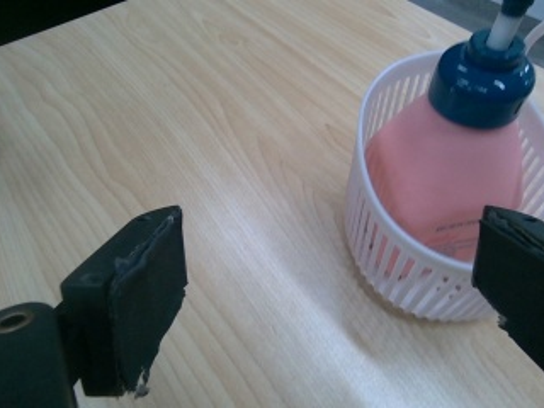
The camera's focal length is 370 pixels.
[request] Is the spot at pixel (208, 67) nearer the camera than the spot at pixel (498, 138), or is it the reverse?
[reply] The spot at pixel (498, 138).
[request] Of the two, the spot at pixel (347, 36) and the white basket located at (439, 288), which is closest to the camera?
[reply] The white basket located at (439, 288).
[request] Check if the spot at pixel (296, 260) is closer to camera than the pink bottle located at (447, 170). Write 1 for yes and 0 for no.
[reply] 0
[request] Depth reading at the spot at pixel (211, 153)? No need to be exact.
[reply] About 30 centimetres.
